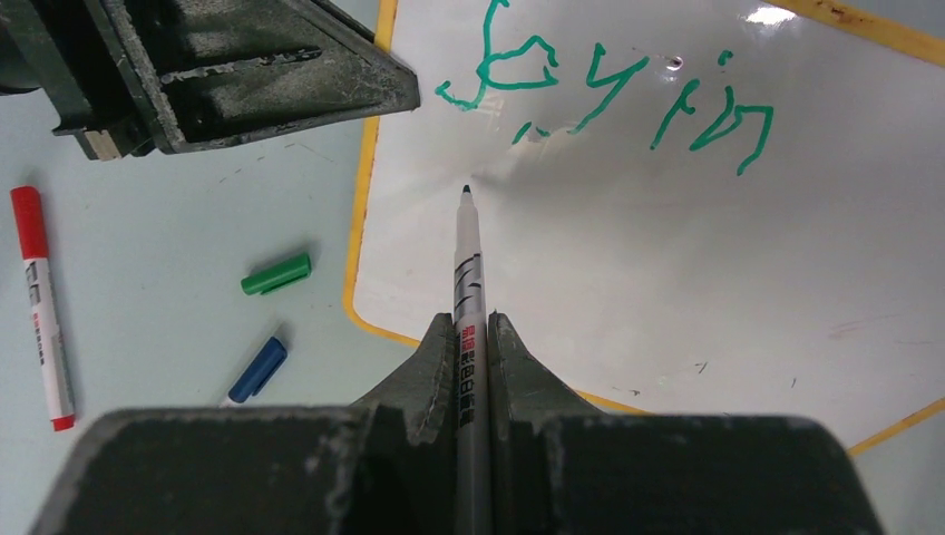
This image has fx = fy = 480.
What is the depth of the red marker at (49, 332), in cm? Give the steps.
Real size ≈ 14.3 cm
Opposite edges: (24, 186), (66, 430)
Size in pixels = √((66 − 24)² + (430 − 186)²) = 248 px
Distance = focal length × real size ÷ size in pixels = 480 × 14.3 ÷ 248 = 27.7 cm
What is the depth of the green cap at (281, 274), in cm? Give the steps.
Real size ≈ 4.3 cm
Opposite edges: (243, 291), (310, 262)
Size in pixels = √((310 − 243)² + (291 − 262)²) = 73 px
Distance = focal length × real size ÷ size in pixels = 480 × 4.3 ÷ 73 = 28.3 cm
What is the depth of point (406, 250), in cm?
22.8
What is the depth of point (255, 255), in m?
0.291
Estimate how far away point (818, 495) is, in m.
0.031
